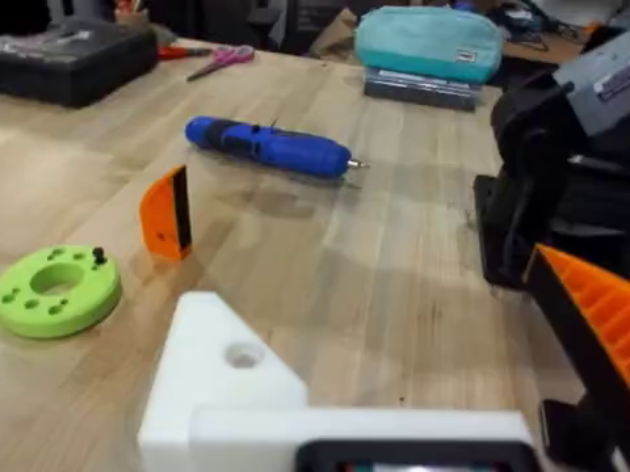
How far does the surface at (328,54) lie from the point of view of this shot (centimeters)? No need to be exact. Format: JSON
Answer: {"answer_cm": 153}
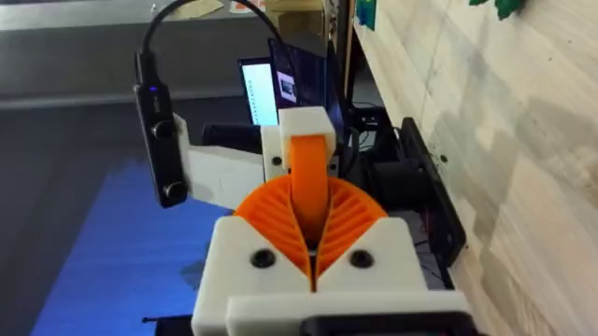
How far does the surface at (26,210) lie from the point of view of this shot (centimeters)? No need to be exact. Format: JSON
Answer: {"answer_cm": 229}
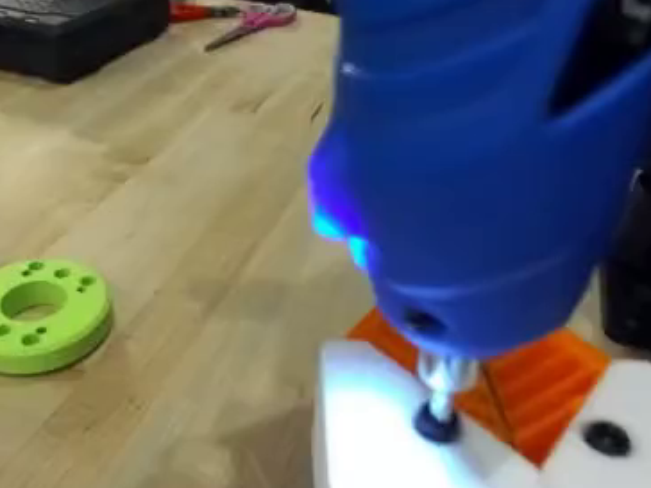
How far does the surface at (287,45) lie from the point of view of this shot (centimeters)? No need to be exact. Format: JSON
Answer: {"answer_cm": 85}
